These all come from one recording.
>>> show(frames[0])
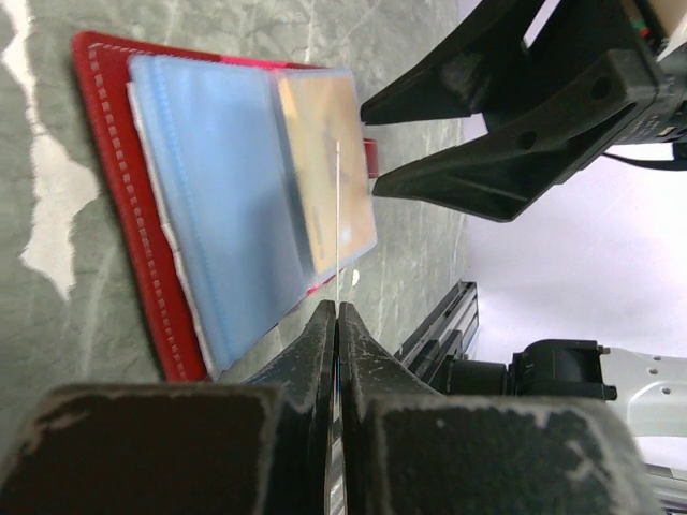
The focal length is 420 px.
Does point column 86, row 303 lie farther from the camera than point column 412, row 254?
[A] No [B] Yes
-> [A] No
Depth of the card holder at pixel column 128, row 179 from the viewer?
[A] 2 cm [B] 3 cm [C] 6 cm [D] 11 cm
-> [D] 11 cm
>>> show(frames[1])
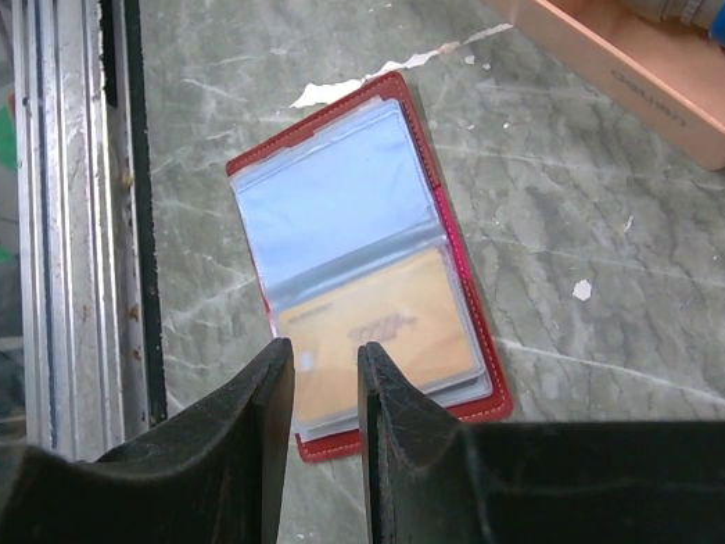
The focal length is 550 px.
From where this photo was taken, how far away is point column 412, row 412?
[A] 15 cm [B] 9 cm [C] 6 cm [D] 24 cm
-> [B] 9 cm
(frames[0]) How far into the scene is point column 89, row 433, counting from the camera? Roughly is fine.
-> 3 cm.
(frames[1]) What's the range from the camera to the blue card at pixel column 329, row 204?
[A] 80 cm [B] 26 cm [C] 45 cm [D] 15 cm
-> [B] 26 cm
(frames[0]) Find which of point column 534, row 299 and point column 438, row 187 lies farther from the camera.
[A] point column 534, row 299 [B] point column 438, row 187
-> [A] point column 534, row 299
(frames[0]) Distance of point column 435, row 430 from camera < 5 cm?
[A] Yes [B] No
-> [A] Yes
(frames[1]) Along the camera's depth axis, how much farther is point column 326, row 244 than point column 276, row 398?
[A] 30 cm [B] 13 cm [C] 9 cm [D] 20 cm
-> [B] 13 cm
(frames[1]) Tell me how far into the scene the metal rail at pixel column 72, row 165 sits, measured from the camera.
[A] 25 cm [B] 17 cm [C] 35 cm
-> [C] 35 cm
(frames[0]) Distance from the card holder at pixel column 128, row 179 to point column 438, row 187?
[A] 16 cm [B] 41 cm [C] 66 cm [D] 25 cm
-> [A] 16 cm
